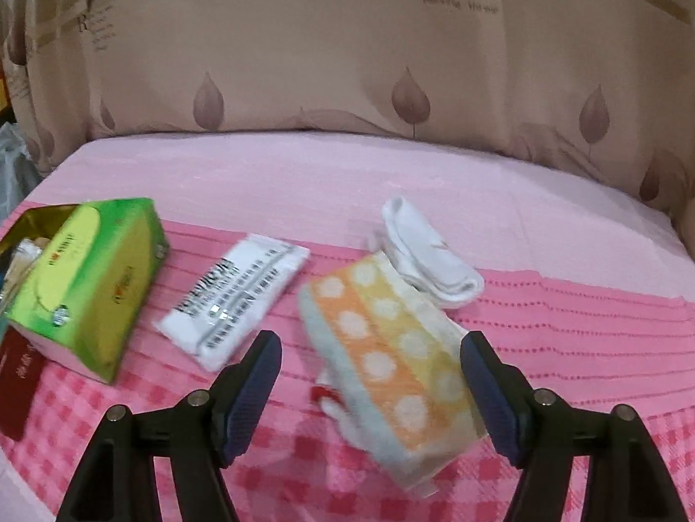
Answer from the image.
If the image were wrongly displayed as its mirror image, which way would one look from the white wipes packet near (237, 296) to find the white sock near (432, 255), left or right? Left
Looking at the front of a transparency of this image, is the white sock near (432, 255) on the left or right of the white wipes packet near (237, 296)? Right
